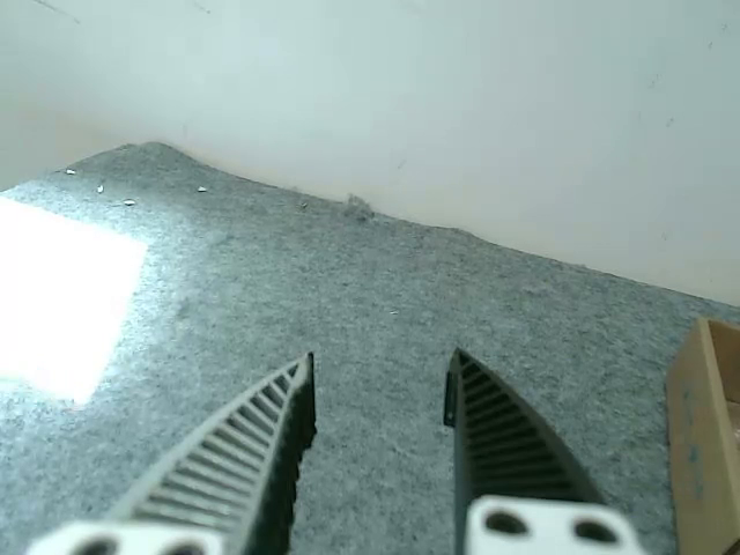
Of the spot at pixel (76, 324) and the spot at pixel (673, 171), which lies nearer to the camera? Answer: the spot at pixel (76, 324)
The spot at pixel (612, 229): how much farther than the spot at pixel (673, 36)? Answer: around 11.6 cm
Is the spot at pixel (356, 481) more remote from the camera than the spot at pixel (496, 59)? Return a boolean. Answer: false
Kindly provide the distance between the spot at pixel (612, 229) and the spot at pixel (76, 324). Answer: around 47.1 cm
how far away is the spot at pixel (65, 391) from the camera in this shot Answer: around 32.7 cm
In the actual world, the spot at pixel (496, 59) is how far from the spot at pixel (673, 36)? Answer: around 13.1 cm
